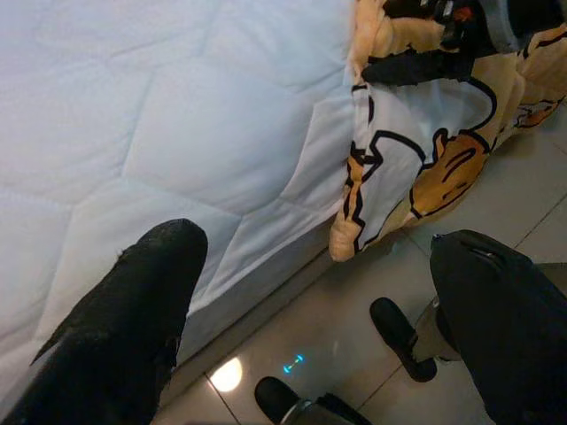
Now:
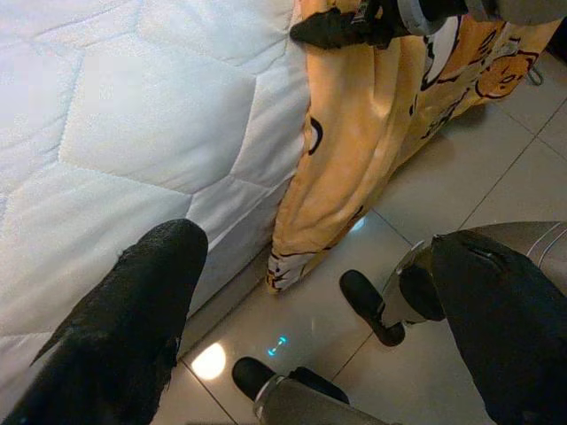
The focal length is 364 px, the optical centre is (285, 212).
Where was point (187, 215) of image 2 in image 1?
[234, 235]
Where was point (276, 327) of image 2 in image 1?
[301, 348]
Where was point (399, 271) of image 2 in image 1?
[435, 304]
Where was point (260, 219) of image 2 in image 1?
[302, 242]
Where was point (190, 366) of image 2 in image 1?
[211, 379]
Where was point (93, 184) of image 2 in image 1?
[152, 201]
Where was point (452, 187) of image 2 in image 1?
[494, 219]
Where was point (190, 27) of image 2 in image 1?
[254, 53]
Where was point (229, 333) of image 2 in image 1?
[253, 349]
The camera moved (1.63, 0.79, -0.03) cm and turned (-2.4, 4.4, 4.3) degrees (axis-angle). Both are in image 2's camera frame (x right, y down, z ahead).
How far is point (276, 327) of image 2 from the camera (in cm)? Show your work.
In image 1: (301, 348)
Lens distortion: small
Without the rotation = (301, 348) rotated by (2.4, -4.4, -4.3) degrees = (282, 330)
Shift in x = 282 - 276 = 6 px, too small to triangulate
Estimated depth: about 75.7 cm
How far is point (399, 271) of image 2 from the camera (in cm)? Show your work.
In image 1: (435, 304)
Lens distortion: small
Without the rotation = (435, 304) rotated by (2.4, -4.4, -4.3) degrees = (408, 276)
Shift in x = 408 - 399 = 9 px, too small to triangulate
Estimated depth: about 53.0 cm
